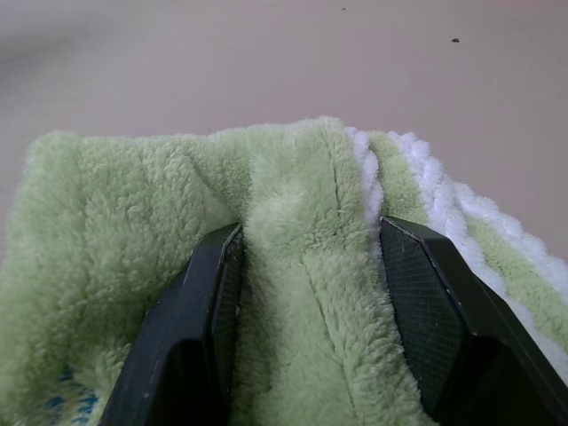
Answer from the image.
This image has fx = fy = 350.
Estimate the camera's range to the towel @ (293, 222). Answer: around 90mm
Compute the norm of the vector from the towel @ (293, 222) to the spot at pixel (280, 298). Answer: around 20mm
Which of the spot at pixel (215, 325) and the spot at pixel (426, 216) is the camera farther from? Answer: the spot at pixel (426, 216)
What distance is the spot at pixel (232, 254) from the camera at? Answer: around 79mm
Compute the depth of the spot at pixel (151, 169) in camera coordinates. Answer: around 91mm
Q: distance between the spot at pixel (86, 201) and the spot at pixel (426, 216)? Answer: around 91mm
